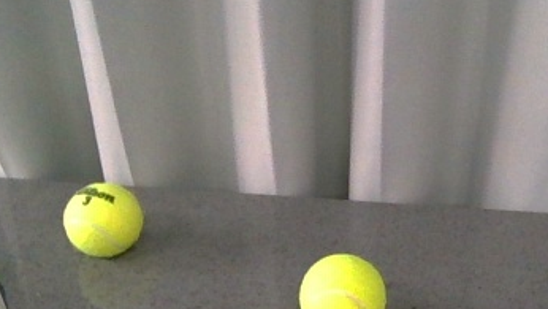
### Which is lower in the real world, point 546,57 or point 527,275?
point 527,275

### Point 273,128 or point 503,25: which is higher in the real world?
point 503,25

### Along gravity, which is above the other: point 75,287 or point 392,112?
point 392,112

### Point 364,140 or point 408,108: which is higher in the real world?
point 408,108

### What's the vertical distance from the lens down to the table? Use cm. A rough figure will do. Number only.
34

